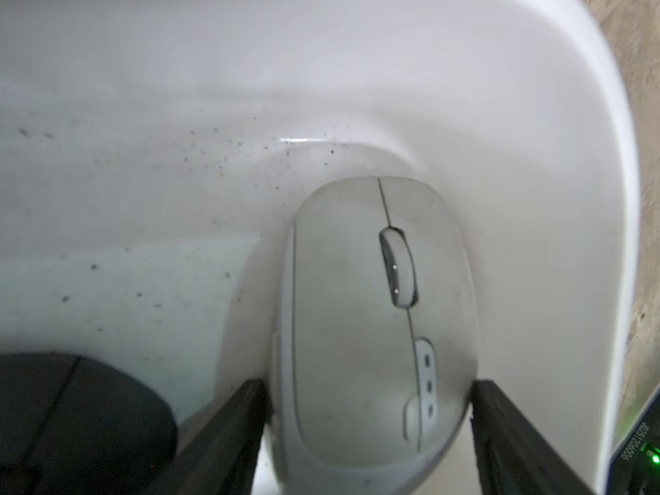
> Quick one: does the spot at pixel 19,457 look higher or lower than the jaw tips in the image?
lower
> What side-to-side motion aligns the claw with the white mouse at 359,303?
left: 0.3 cm
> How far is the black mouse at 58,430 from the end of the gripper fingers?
7.5 cm
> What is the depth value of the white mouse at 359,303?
8.0 cm
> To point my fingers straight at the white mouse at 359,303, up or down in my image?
up
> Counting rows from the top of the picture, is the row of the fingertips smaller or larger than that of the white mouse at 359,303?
larger
